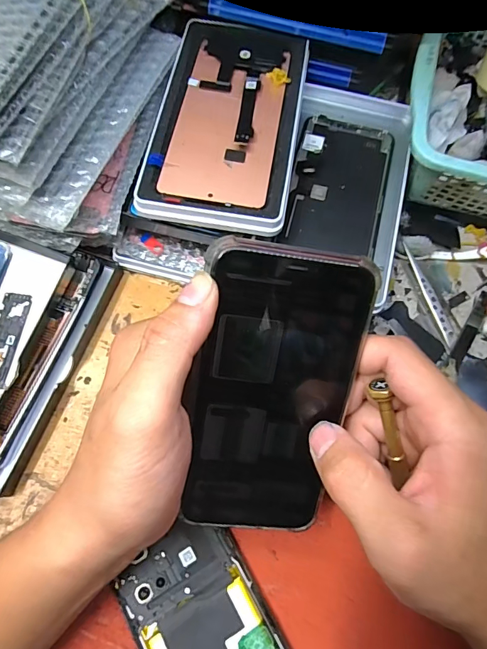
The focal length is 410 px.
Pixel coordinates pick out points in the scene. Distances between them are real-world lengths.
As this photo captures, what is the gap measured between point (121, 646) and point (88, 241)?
0.864 feet

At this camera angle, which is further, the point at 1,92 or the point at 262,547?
the point at 262,547

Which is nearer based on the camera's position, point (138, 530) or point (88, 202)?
point (138, 530)

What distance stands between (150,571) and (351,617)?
0.406ft

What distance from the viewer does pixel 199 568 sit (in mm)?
246

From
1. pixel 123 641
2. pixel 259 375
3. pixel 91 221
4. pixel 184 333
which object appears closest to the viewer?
pixel 184 333

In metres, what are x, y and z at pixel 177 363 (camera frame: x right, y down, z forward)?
(-0.025, 0.015, 0.156)

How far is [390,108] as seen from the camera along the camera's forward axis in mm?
333

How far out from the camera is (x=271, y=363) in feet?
0.618

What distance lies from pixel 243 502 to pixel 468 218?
11.11 inches

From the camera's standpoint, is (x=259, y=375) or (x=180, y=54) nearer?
(x=259, y=375)

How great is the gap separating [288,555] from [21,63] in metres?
0.320

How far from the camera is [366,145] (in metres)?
0.324

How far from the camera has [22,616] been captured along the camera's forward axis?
0.169 metres

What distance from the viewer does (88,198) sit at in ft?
0.943

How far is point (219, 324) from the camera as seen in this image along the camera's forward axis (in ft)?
0.592

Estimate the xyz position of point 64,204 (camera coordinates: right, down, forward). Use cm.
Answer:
(-11.5, -7.7, 26.1)

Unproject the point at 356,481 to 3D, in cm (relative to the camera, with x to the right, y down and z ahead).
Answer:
(4.5, 6.3, 16.2)

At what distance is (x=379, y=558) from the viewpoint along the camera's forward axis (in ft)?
0.504

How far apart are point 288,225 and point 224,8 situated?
0.185 meters

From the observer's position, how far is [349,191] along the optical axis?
1.023 feet

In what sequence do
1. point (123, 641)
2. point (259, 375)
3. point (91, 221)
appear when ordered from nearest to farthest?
1. point (259, 375)
2. point (123, 641)
3. point (91, 221)

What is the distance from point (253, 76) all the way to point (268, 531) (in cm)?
32.3
